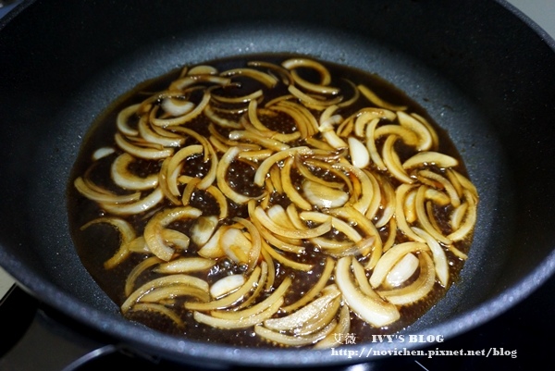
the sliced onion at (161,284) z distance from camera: 45.6 cm
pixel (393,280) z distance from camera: 46.4 cm
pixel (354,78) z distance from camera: 59.6 cm
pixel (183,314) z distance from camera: 44.6 cm
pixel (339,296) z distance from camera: 45.4 cm
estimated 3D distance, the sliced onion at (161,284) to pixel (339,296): 11.3 cm
